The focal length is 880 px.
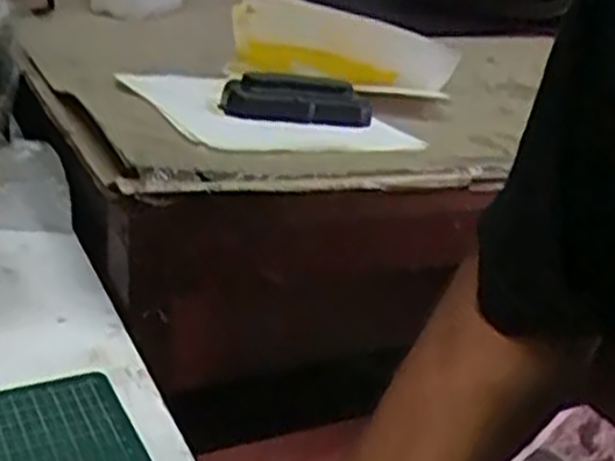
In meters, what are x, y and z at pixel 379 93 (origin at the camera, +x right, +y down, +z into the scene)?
(0.057, -0.108, 0.689)

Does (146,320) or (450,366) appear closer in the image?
(450,366)

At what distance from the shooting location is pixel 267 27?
715mm

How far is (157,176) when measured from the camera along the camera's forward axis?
49.3cm

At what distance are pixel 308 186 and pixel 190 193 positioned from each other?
0.077 m

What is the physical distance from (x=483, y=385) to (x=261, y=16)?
412 mm

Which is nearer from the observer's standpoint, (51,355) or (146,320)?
(51,355)

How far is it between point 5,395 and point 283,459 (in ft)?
2.041

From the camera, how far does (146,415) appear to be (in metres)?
0.454

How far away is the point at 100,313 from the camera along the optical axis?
0.536 m

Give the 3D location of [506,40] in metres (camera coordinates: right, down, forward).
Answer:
(0.215, -0.206, 0.942)

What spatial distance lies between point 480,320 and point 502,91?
19.28 inches

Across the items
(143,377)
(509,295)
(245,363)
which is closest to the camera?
(509,295)

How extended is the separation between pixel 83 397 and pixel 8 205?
21.7cm

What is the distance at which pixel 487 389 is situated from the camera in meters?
0.393

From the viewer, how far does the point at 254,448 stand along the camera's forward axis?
3.298 feet

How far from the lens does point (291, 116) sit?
2.082ft

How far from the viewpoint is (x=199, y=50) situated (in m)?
0.931

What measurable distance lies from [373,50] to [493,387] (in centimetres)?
47.2

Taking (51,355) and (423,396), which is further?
(51,355)

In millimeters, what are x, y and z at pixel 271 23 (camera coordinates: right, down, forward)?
(-29, -169, 718)

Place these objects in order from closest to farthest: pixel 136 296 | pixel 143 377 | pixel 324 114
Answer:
pixel 143 377, pixel 136 296, pixel 324 114

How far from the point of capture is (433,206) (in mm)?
619
